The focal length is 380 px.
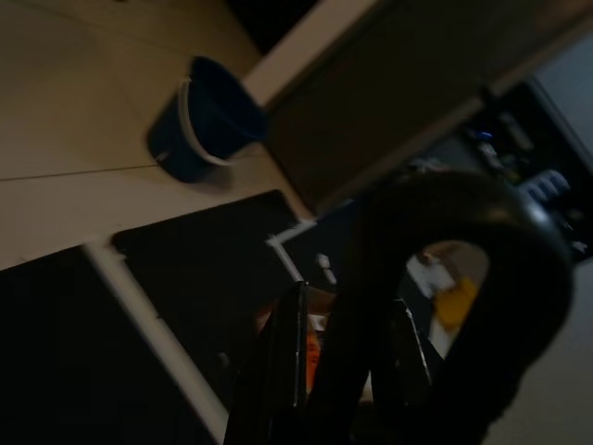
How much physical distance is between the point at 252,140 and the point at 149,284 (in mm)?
488

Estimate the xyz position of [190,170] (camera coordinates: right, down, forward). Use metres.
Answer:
(-0.322, -0.152, 1.116)

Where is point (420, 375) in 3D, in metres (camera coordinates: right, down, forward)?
(0.031, 0.039, 0.094)

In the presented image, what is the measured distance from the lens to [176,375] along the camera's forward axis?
0.796 meters

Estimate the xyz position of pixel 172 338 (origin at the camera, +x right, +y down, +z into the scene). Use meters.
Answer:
(-0.280, 0.262, 0.834)

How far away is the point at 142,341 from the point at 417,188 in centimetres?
82.4

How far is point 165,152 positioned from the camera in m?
1.080

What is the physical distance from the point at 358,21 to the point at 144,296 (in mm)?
1213

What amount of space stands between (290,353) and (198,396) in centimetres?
83.0

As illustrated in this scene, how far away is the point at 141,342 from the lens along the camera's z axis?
77.5 centimetres

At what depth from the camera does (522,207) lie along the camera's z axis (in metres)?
0.071

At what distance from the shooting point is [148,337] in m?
0.792

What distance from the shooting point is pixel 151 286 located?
2.833 ft

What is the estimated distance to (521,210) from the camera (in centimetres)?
6.3

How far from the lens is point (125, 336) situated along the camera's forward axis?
2.473 ft

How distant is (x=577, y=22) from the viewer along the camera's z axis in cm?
125.1

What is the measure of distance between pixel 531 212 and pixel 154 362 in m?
0.839
